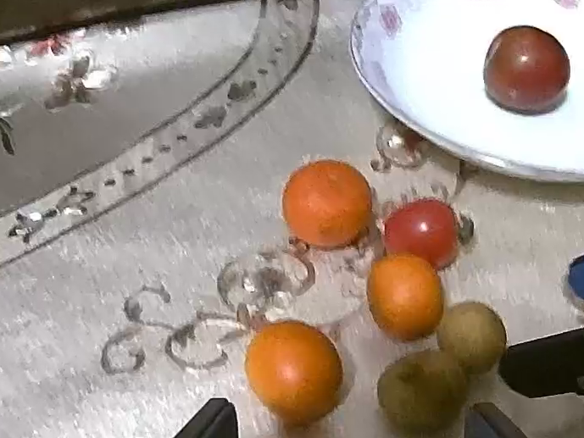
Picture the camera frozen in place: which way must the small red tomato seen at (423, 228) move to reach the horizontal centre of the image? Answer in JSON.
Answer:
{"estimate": "left"}
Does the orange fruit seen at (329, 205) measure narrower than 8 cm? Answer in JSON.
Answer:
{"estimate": true}
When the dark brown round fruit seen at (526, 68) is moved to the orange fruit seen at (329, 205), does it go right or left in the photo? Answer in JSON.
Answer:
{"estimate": "left"}
